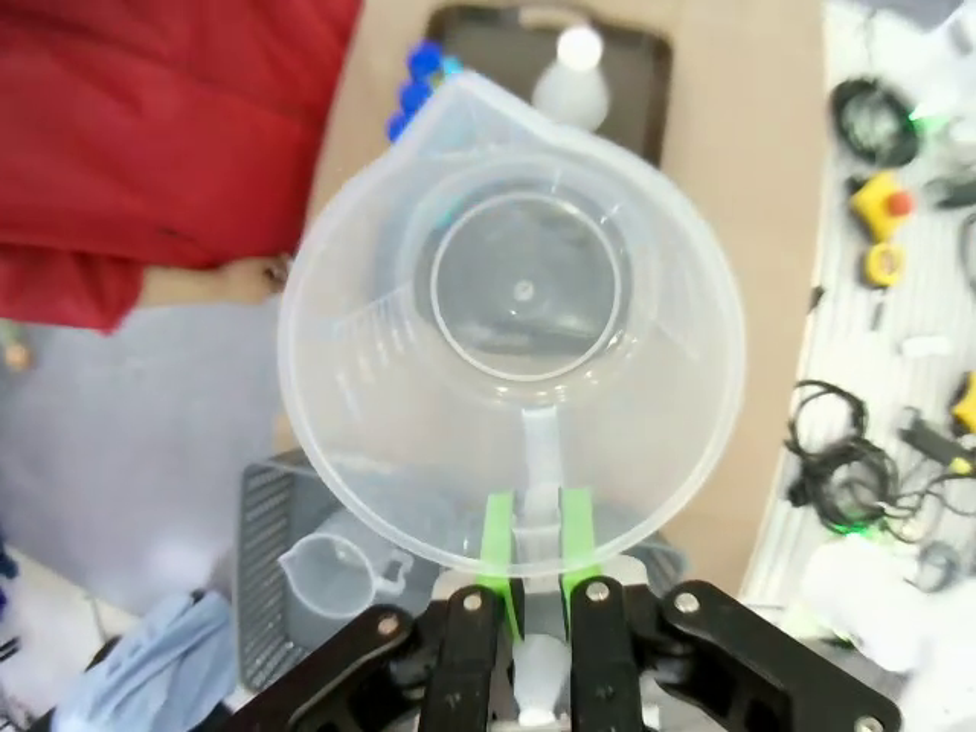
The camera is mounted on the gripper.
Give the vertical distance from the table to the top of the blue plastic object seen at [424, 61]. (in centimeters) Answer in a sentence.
Its top is 11.8 centimetres up.
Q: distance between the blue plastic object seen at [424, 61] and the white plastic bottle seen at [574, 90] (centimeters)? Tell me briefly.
14.6 centimetres
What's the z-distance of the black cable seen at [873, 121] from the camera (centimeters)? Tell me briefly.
Depth: 65.0 centimetres.
